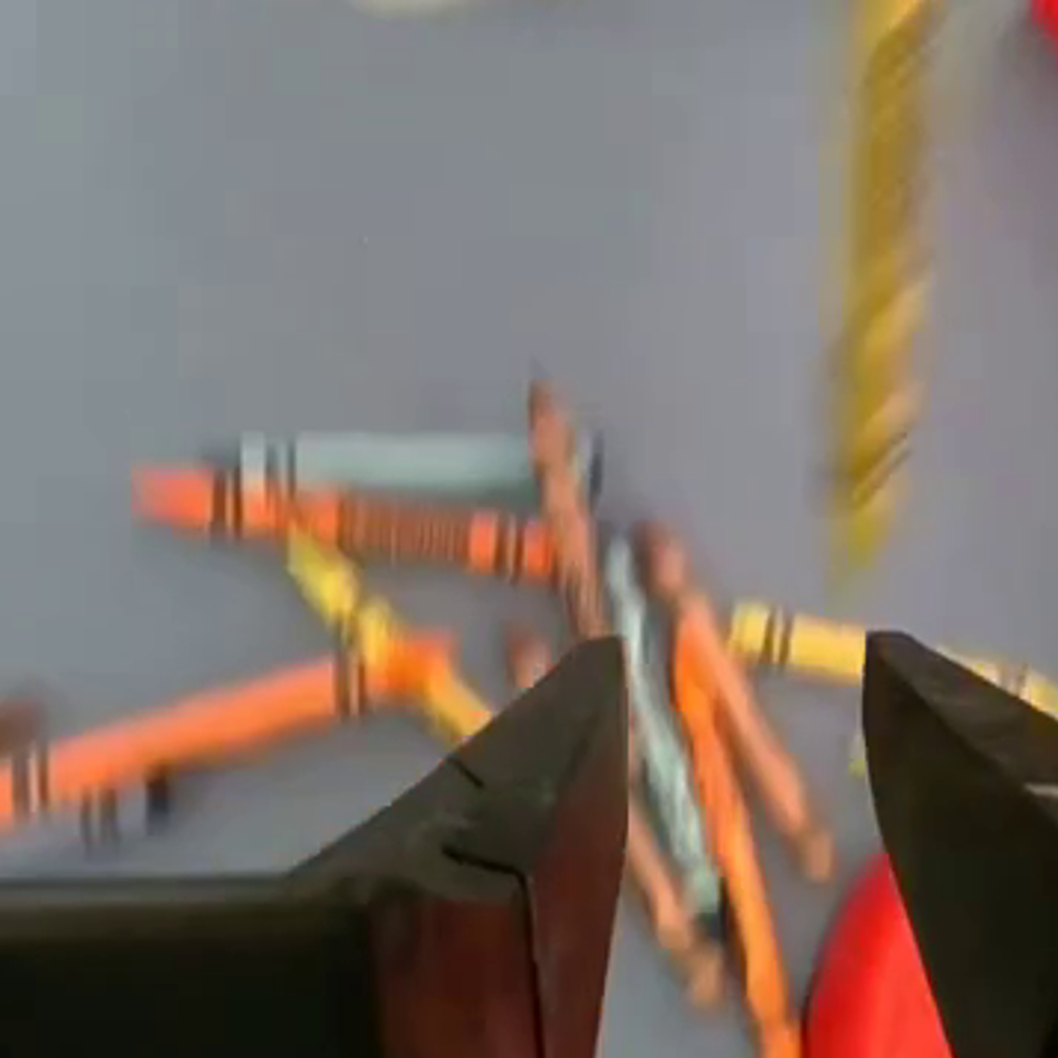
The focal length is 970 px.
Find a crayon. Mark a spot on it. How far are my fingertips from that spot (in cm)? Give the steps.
Where the fingertips would meet: pixel (747, 694), depth ≈ 10.9 cm
Crayon: pixel (194, 499), depth ≈ 20.4 cm
Ahead = object depth - fingertip depth = 20.4 - 10.9 = 9.5 cm
Right of the fingertips ≈ -10.8 cm
Down from the fingertips ≈ -2.5 cm
Straight-line distance = √(ahead² + right² + down²) = √(9.5² + (-10.8)² + (-2.5)²) = 14.6 cm
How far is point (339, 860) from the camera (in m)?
0.06
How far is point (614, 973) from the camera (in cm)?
20.0
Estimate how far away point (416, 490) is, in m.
0.22
